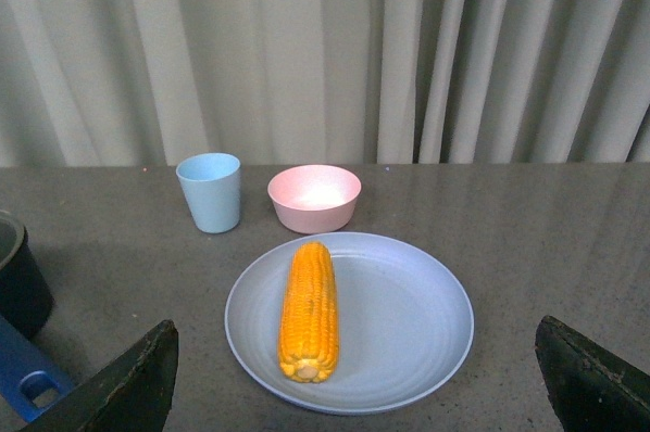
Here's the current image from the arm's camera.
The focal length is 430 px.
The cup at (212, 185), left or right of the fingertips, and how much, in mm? left 132 millimeters
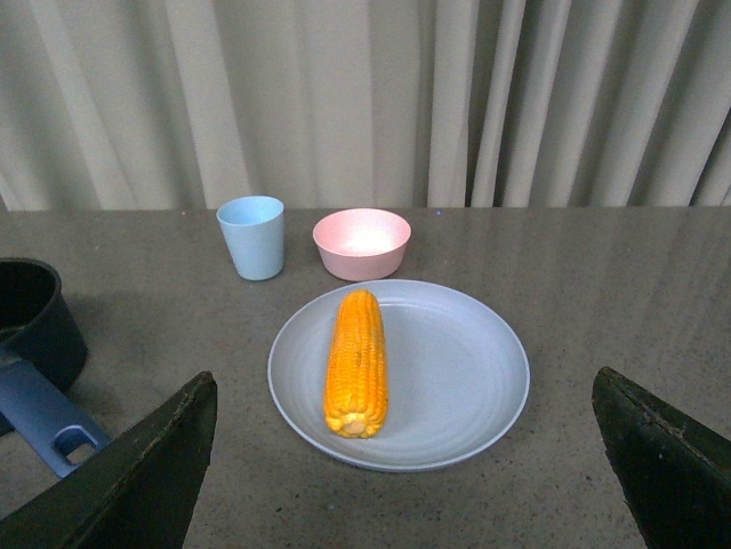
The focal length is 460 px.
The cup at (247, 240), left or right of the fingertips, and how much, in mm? left 141 millimeters
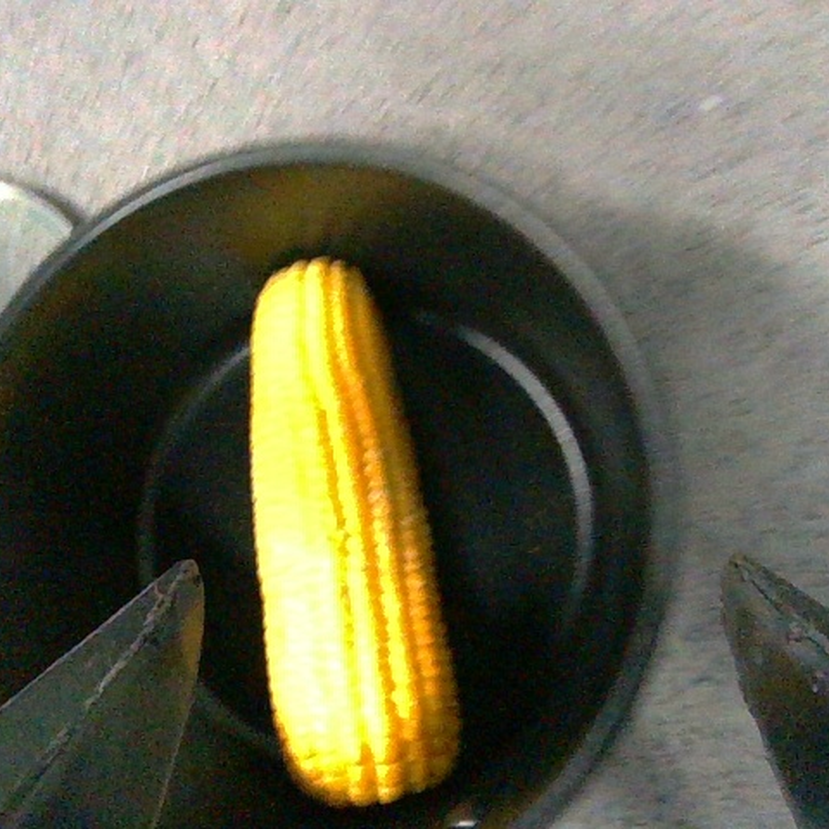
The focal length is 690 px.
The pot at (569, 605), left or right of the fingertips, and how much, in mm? right 41 millimeters
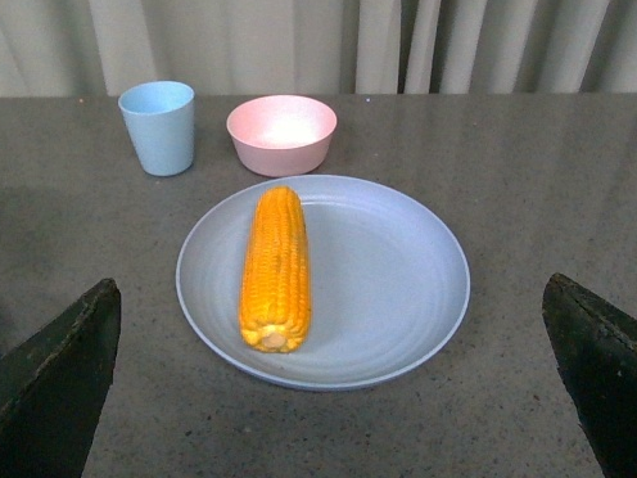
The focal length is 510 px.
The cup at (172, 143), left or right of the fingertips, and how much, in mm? left 127 millimeters
